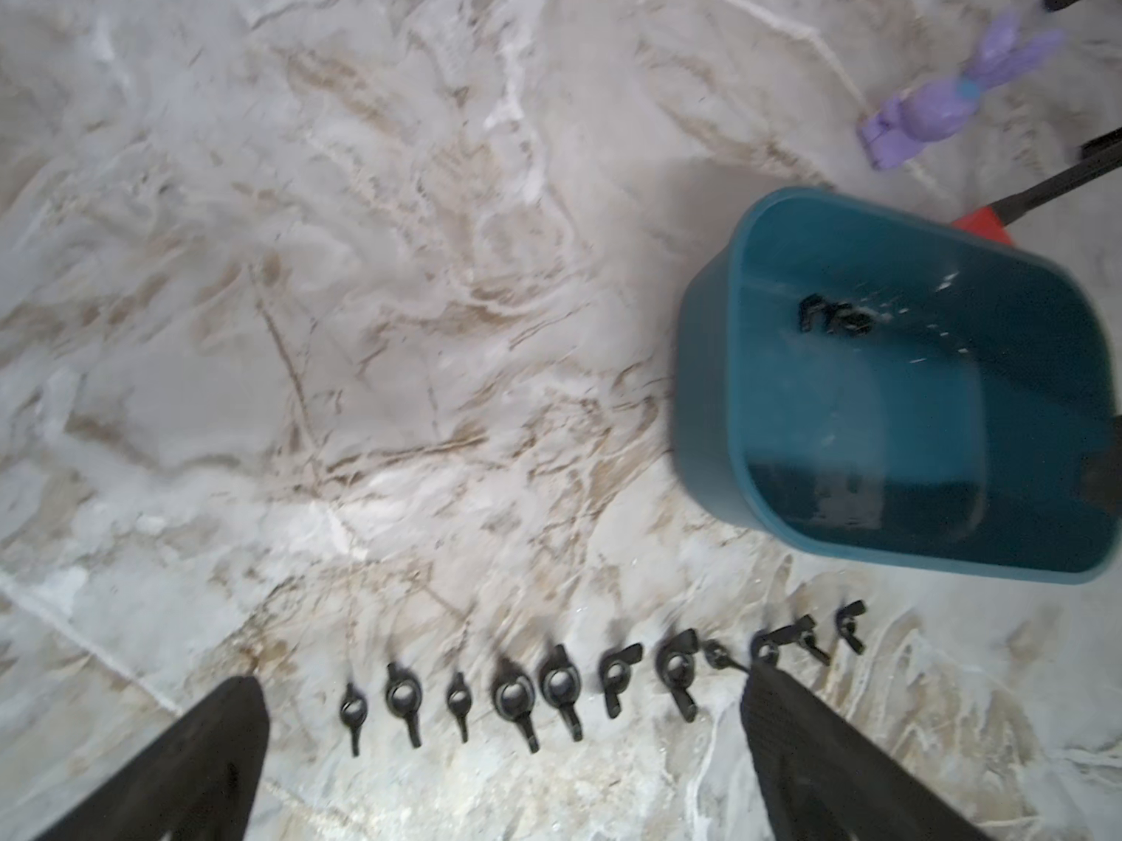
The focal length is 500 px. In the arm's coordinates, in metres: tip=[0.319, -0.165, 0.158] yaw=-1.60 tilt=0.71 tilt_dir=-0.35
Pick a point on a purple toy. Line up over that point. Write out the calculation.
Purple toy: pixel (929, 113)
Where the gripper would land: (426, 594)
Error right in the picture ≈ 0.289 m
Error up in the picture ≈ 0.255 m
Picture right, in the arm's axes = (cos(yaw), sin(yaw)) = (cos(-1.60), sin(-1.60)) = (-0.029, -1.000)
Picture up, in the arm's axes = (-sin(yaw), cos(yaw)) = (1.000, -0.029)
Move = error right * picture right + error up * picture up = 0.289 * (-0.029, -1.000) + 0.255 * (1.000, -0.029) = (0.247, -0.296) m
Goal = tip + move = (0.319, -0.165) + (0.247, -0.296) = (0.566, -0.461) m
Distance to move = sqrt(0.247^2 + (-0.296)^2) = 0.386 m
Lined up to begin with (within 0.02 m)? 0.386 >= 0.02, so no
